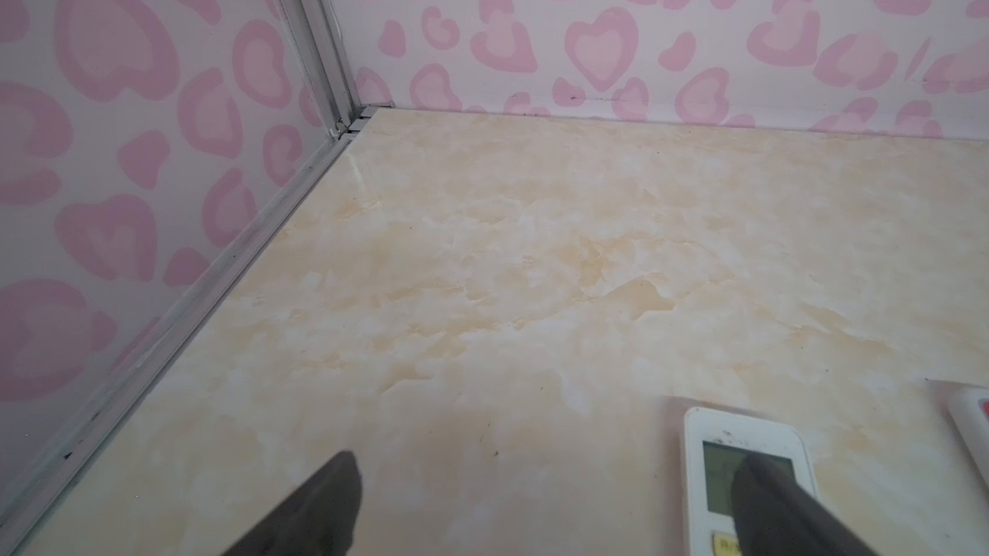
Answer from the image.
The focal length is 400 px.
Operator: how far do I still have to push forward to be even with the yellow button
(in cm) Format: JSON
Robot: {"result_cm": 2.5}
Operator: The yellow button - up or down from the tool axis in the wrist image? Format: JSON
Robot: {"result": "down"}
Operator: how much do we shift the wrist sideways to center the fingers on the yellow button
(in cm) Format: JSON Use signs: + is left.
Robot: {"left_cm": -7.1}
